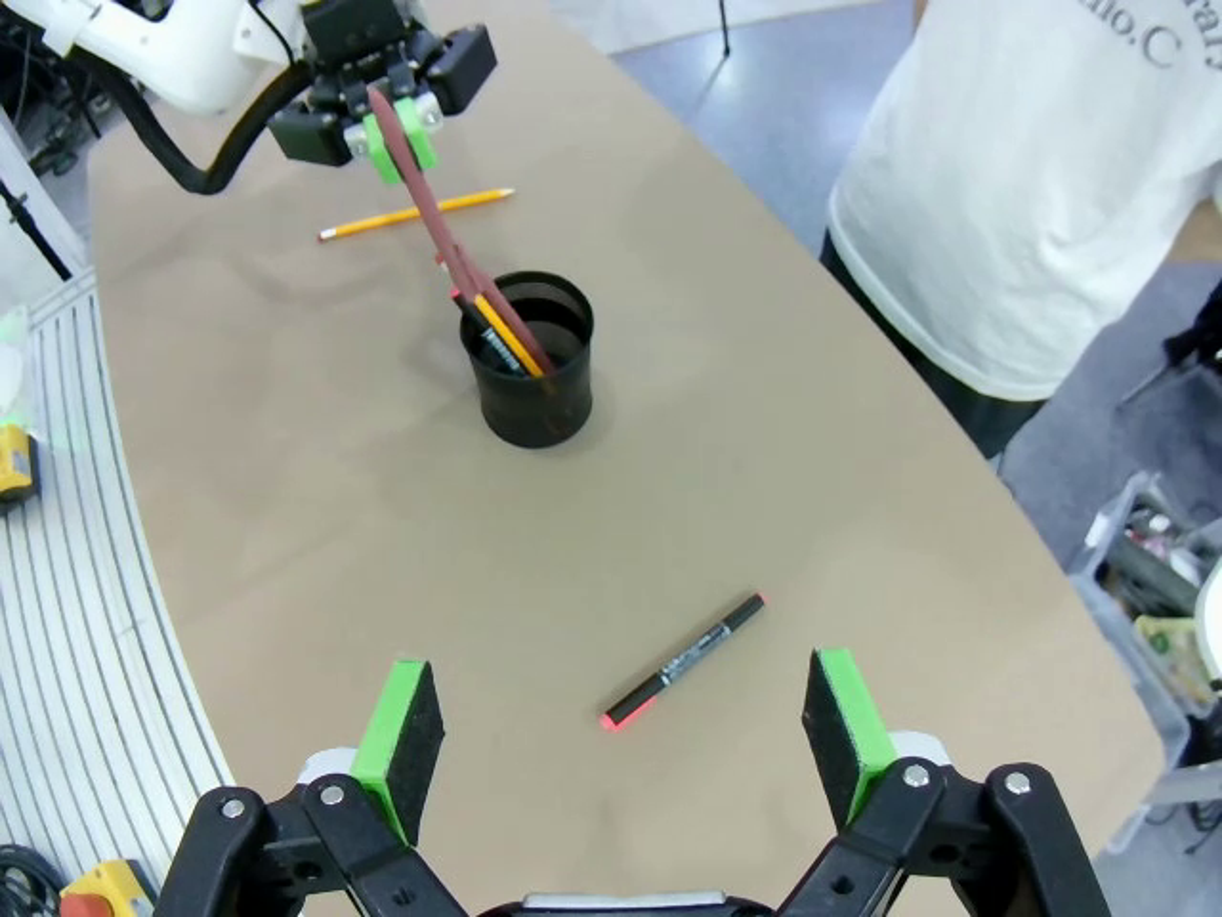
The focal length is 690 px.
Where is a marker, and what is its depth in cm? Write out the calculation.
Pixel: (682, 663)
Opposite edges: (604, 725), (763, 600)
Size in pixels = sqrt((763 - 604)^2 + (725 - 600)^2) = 202 px
Real size: about 13.2 cm
Depth = focal length * real size / size in pixels = 690 * 13.2 / 202 = 45.1 cm
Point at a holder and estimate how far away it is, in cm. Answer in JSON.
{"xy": [537, 396], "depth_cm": 43.2}
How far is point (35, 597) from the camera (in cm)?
55.7
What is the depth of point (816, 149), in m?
2.00
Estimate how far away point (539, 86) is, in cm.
65.5
